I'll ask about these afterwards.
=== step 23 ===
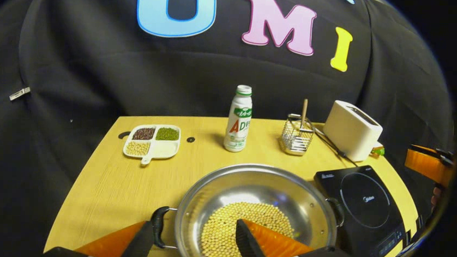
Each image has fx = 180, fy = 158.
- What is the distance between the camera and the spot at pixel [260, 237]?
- 104 mm.
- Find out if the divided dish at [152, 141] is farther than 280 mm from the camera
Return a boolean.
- True
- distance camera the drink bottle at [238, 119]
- 449 mm.
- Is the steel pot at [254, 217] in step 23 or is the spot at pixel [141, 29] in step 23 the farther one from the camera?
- The spot at pixel [141, 29] in step 23.
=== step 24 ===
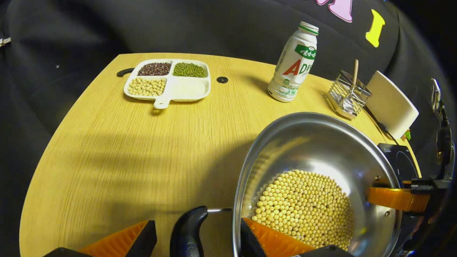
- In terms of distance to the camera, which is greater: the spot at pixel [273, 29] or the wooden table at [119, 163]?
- The spot at pixel [273, 29].
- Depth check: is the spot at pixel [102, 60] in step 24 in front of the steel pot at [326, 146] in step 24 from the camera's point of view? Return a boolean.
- False
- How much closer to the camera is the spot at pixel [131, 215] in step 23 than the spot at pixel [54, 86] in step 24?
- 98 mm.
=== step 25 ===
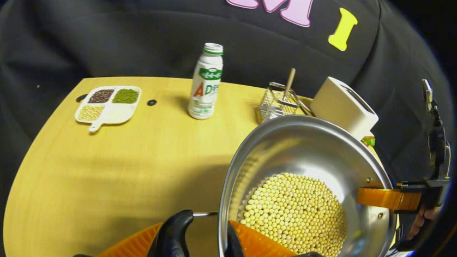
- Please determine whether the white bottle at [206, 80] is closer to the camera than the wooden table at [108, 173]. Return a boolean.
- False
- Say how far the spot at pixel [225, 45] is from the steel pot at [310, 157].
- 535 mm.
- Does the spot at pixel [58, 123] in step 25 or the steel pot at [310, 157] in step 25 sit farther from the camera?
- The spot at pixel [58, 123] in step 25.
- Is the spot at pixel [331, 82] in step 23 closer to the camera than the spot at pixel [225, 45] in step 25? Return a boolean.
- False
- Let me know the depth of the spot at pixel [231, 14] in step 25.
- 489 mm.
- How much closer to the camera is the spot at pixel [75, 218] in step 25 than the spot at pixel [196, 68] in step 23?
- 480 mm.
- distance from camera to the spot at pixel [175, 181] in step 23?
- 369 mm.
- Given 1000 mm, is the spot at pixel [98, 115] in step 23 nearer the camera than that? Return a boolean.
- True
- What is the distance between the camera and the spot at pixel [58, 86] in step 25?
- 424 mm.
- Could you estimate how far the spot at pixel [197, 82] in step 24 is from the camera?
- 316 mm.
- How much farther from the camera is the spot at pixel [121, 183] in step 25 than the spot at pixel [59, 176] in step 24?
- 110 mm.
